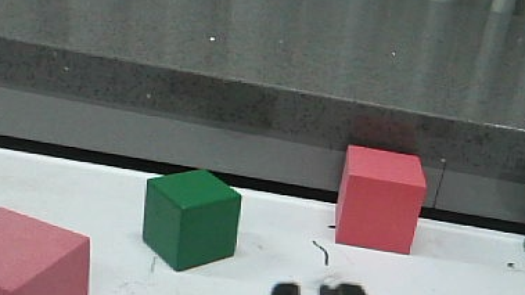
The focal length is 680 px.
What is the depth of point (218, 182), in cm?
47.7
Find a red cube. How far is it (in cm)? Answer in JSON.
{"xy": [384, 182], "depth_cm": 50.4}
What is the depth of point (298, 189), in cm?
59.4
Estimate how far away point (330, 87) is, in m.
0.575
